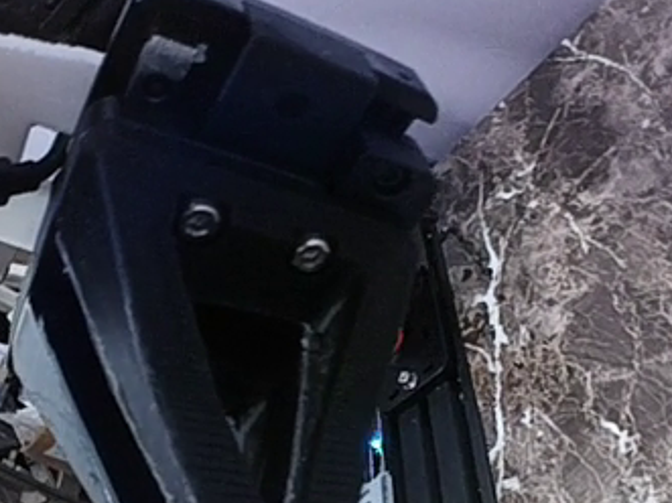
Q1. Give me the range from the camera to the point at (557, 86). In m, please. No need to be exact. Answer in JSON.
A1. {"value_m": 0.56}

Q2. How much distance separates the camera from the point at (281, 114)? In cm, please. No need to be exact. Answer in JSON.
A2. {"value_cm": 13}

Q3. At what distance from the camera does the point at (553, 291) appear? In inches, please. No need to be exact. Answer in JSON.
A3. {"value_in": 17}

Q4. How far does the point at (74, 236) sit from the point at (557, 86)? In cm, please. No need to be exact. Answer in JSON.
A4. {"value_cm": 53}

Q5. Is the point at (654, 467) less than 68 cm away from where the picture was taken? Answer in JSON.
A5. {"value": true}

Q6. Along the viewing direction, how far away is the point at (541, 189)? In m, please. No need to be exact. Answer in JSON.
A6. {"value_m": 0.50}

